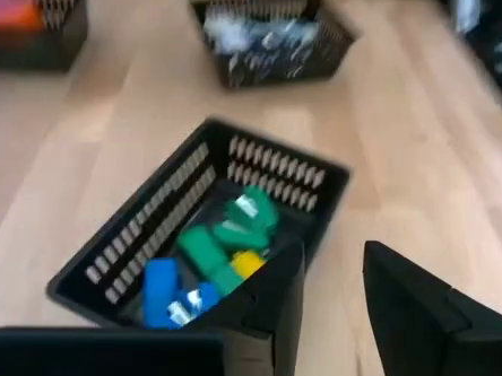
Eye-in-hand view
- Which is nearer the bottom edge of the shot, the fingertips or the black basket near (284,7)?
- The fingertips are nearer the bottom of the shot than the black basket near (284,7).
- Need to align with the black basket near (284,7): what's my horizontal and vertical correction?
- Centering the claw on the black basket near (284,7) means moving it 28 mm to the left and 115 mm up.
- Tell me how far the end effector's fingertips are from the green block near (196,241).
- The green block near (196,241) is located 153 mm from the end effector's fingertips.
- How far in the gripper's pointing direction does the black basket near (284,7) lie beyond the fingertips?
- Measured along the approach axis, the fingertips are short of the black basket near (284,7) by 377 mm.
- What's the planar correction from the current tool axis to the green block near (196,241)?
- In the tool frame, pointing the fingers straight at the green block near (196,241) calls for a shift of 78 mm to the left and 56 mm down.
